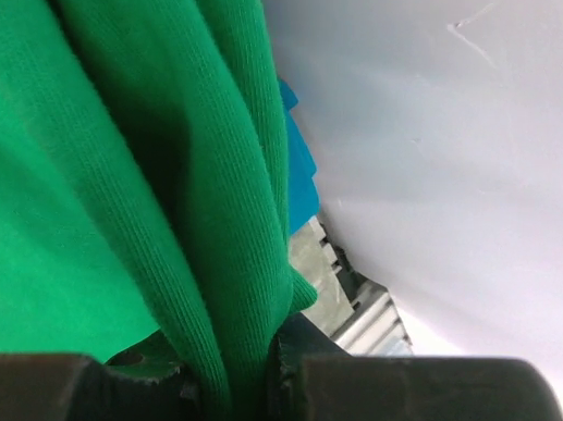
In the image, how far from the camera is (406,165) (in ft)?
0.881

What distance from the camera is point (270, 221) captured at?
0.082 m

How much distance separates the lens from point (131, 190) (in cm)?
7.4

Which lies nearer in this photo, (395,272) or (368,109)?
(368,109)

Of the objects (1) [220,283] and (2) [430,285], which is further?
(2) [430,285]

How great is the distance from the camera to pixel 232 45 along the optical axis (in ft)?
0.275

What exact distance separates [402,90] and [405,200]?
0.088m

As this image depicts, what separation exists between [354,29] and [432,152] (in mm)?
79

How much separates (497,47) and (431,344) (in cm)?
32.1

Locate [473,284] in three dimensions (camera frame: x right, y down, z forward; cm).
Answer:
(13.3, 5.2, 30.0)

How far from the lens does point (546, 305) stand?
25.7 cm

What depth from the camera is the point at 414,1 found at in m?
0.191

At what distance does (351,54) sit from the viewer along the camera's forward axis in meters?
0.240

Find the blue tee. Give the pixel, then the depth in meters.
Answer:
(298, 164), 0.294 meters

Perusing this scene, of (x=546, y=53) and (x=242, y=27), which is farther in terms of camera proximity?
(x=546, y=53)

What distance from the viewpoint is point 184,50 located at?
7.4 cm

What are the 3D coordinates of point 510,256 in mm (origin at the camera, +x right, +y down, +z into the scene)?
(134, 27, 253)

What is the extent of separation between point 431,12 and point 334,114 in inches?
4.15
